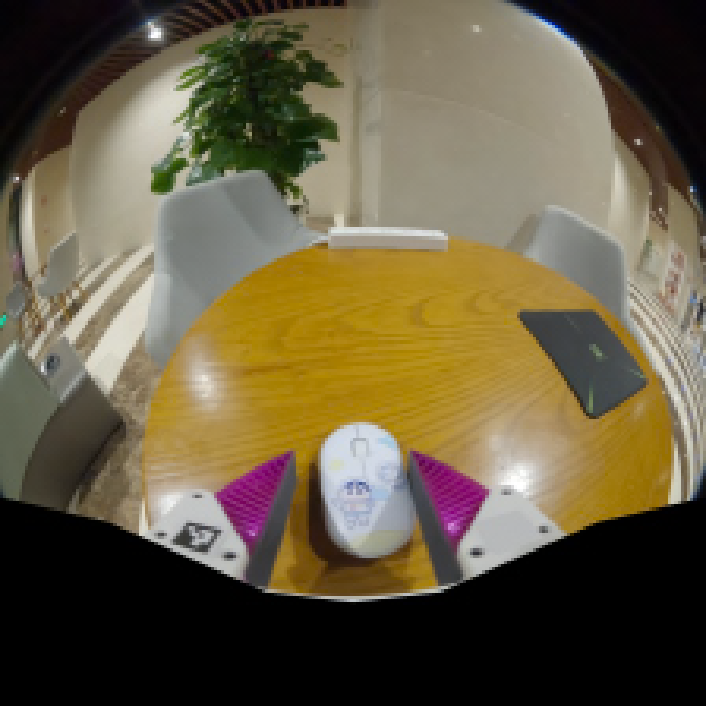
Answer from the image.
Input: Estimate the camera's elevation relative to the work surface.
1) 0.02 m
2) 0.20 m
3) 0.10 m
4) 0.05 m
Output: 2)
